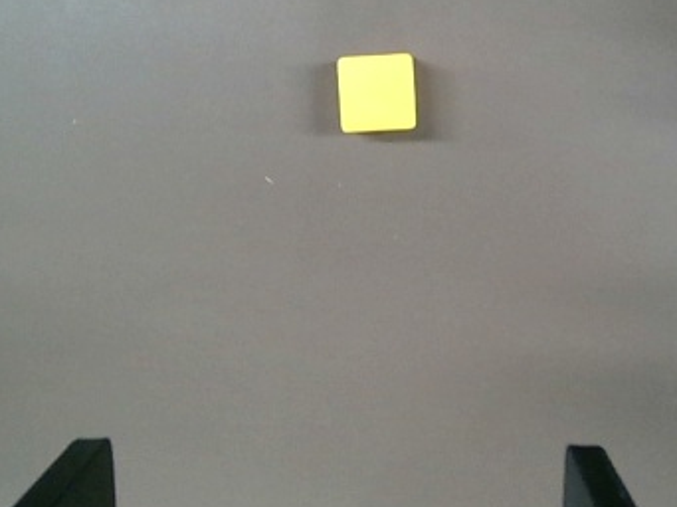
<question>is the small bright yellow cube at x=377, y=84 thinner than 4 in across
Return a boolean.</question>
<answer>true</answer>
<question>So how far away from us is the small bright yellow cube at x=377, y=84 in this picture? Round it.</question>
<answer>In camera coordinates, the small bright yellow cube at x=377, y=84 has a depth of 20 in.</answer>
